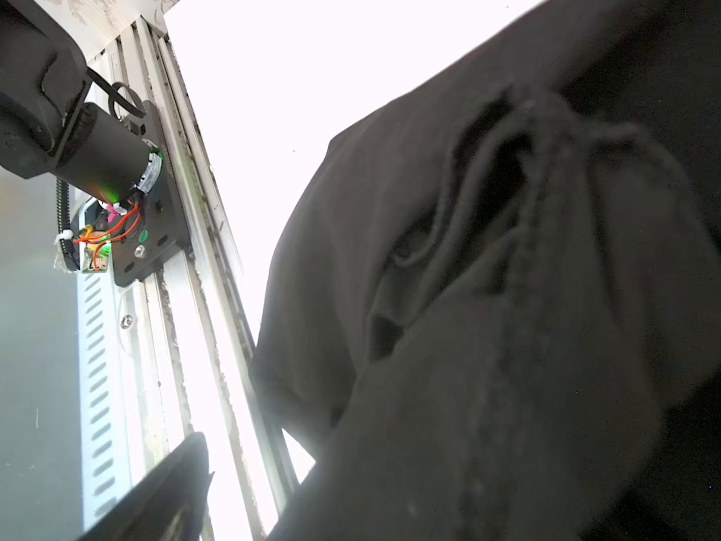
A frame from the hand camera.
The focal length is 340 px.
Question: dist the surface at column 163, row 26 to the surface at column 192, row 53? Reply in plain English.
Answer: A straight line from the surface at column 163, row 26 to the surface at column 192, row 53 would be 18.2 cm long.

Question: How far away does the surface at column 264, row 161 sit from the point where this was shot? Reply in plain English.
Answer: From where the picture was taken, the surface at column 264, row 161 is about 26.6 cm away.

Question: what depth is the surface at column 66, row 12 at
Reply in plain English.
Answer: The surface at column 66, row 12 lies at roughly 42.4 cm from the camera.

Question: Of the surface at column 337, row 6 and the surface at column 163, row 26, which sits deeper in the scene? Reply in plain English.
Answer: Given the surface at column 337, row 6 and the surface at column 163, row 26, the farther one from the lens is the surface at column 163, row 26.

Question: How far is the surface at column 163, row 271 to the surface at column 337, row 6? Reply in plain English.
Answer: The surface at column 163, row 271 and the surface at column 337, row 6 sit about 26.6 cm from each other.

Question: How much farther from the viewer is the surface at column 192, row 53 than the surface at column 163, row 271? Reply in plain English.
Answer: Relative to the surface at column 163, row 271, the surface at column 192, row 53 is further back by 9.7 cm.

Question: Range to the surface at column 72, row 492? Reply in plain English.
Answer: Along the camera's viewing axis, the surface at column 72, row 492 is 22.1 cm out.

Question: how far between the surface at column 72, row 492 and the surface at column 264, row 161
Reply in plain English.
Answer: The 3D distance between the surface at column 72, row 492 and the surface at column 264, row 161 comes to 24.9 cm.

